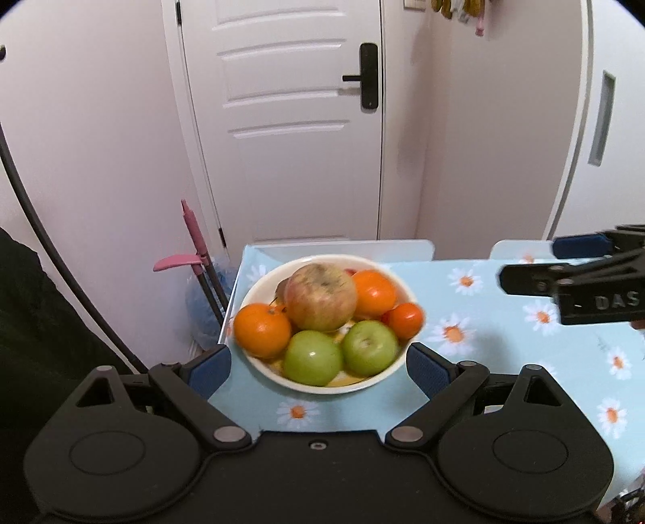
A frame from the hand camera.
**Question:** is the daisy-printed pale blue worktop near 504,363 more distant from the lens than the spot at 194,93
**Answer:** No

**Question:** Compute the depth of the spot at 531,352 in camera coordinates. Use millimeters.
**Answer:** I'd estimate 299 mm.

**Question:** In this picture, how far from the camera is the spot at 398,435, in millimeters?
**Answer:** I'd estimate 60 mm.

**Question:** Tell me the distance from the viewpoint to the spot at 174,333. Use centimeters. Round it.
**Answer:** Its depth is about 103 cm.

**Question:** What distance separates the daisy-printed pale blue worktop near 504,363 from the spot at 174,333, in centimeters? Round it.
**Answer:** Approximately 106 cm.

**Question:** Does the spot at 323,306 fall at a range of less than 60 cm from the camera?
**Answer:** Yes

